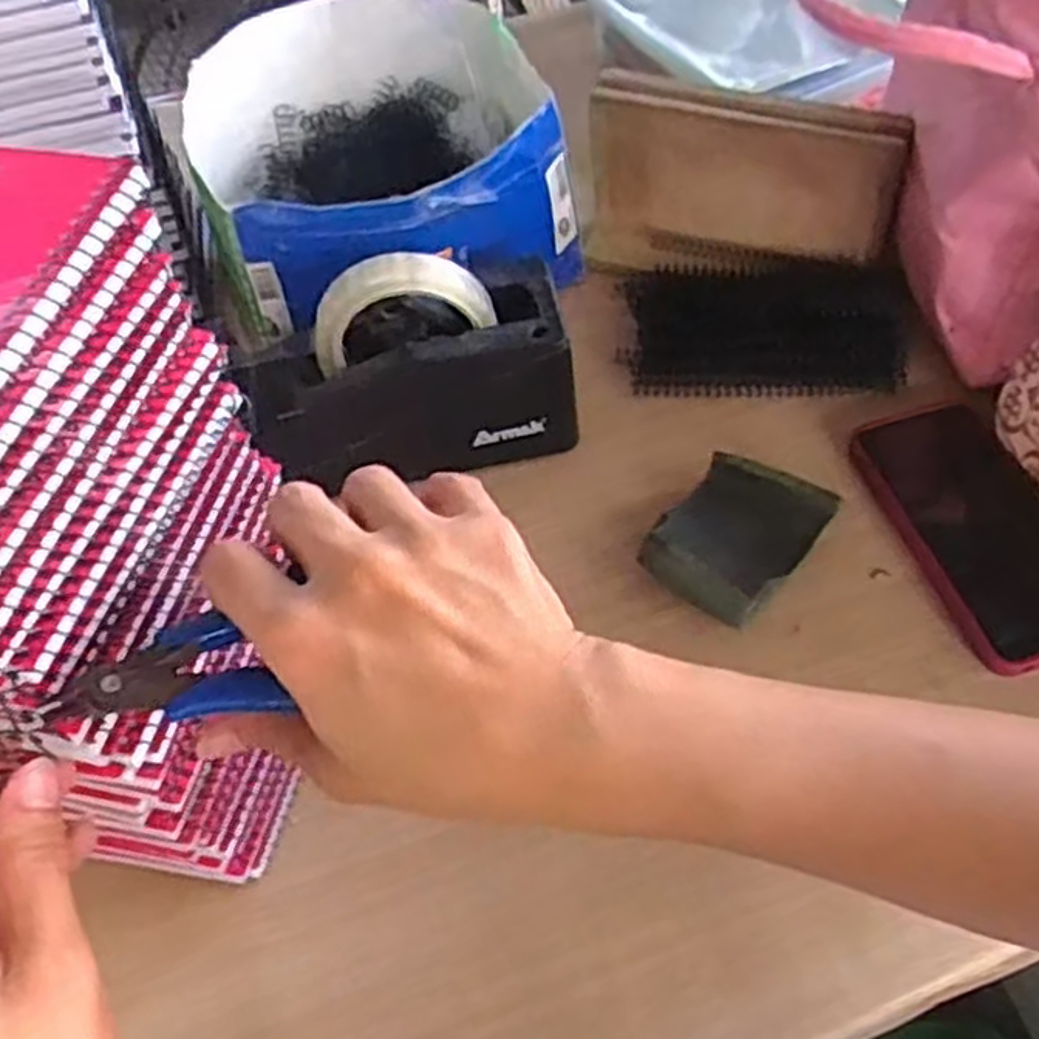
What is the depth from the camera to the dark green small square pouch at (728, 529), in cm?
51.8
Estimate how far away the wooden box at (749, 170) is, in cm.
63.2
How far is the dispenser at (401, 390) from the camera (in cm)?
54.0
